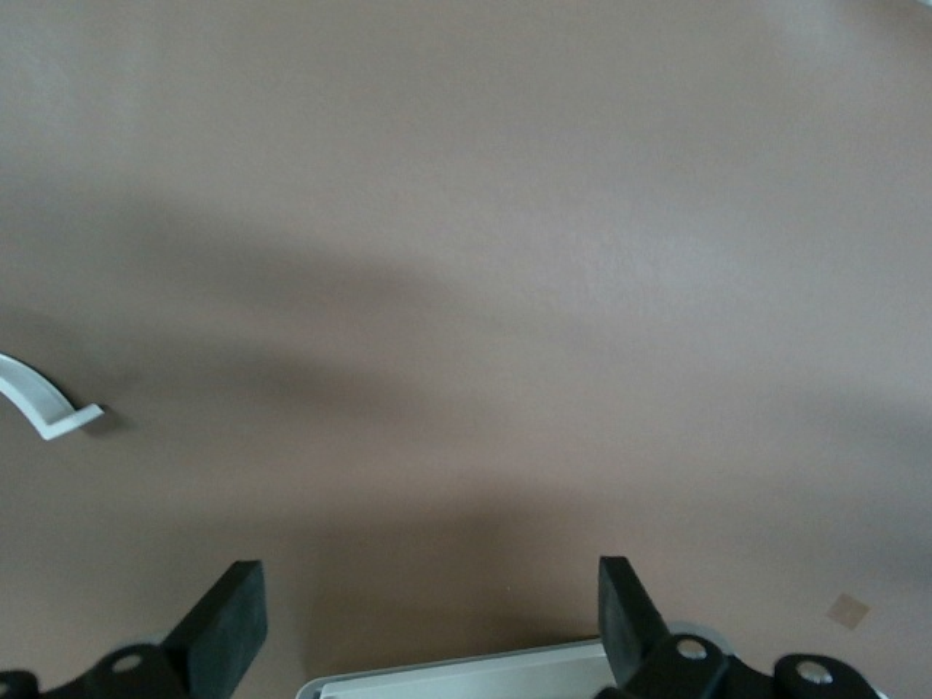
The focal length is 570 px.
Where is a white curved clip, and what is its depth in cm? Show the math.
Pixel: (40, 401)
Edges: (29, 422), (52, 383)
Span in the image = √((52 − 29)² + (422 − 383)²) = 45 px
Physical span ≈ 2.9 cm
Distance = focal length × physical span ÷ span in the image = 570 × 2.9 ÷ 45 = 36.7 cm
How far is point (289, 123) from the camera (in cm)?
34.4
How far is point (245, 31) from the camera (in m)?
0.333
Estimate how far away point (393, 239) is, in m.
0.362
